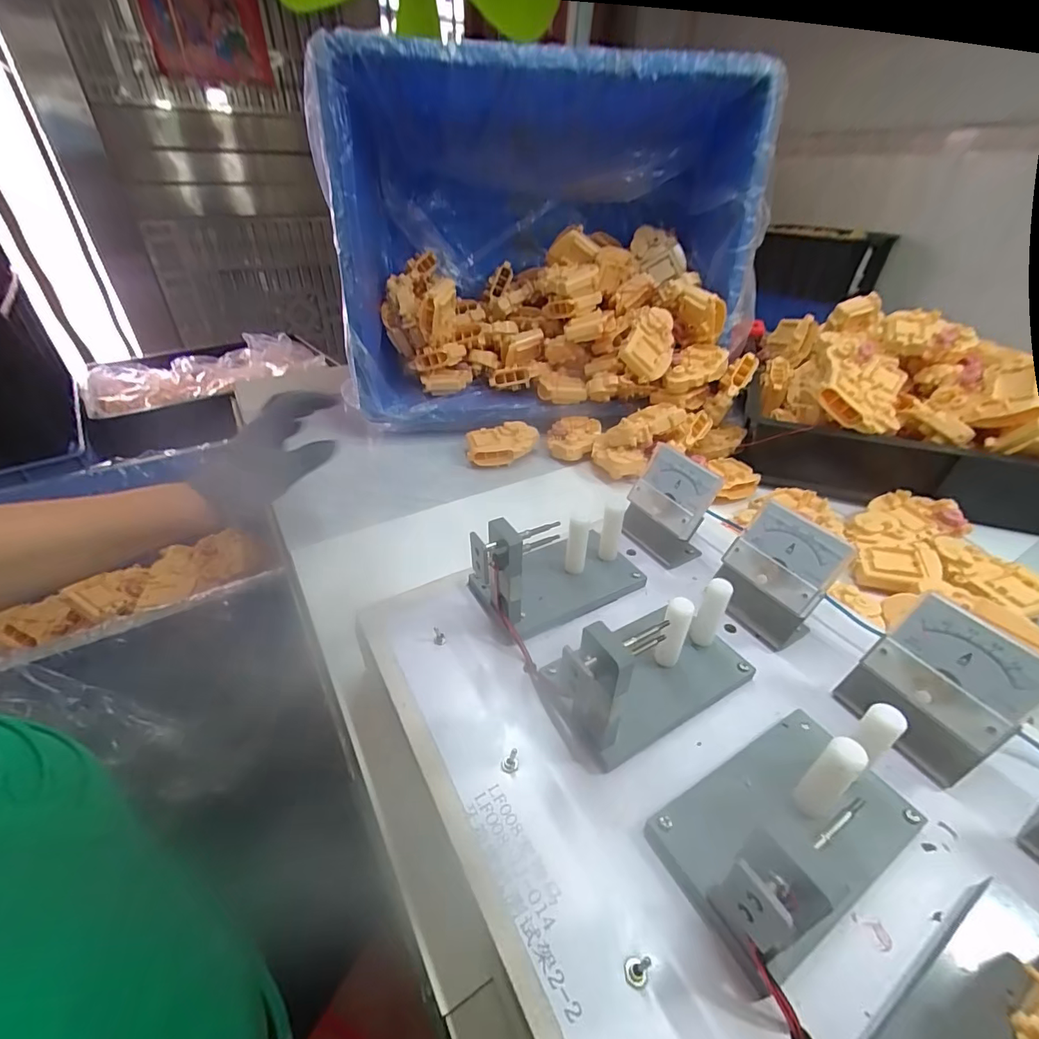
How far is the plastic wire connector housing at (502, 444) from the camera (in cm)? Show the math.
Edges: (466, 454), (539, 435)
Actual span ≈ 10.6 cm
Span in the image = √((539 − 466)² + (454 − 435)²) = 75 px
Focal length ≈ 470 px
Distance from the camera = focal length × actual span ÷ span in the image = 470 × 10.6 ÷ 75 = 66.4 cm
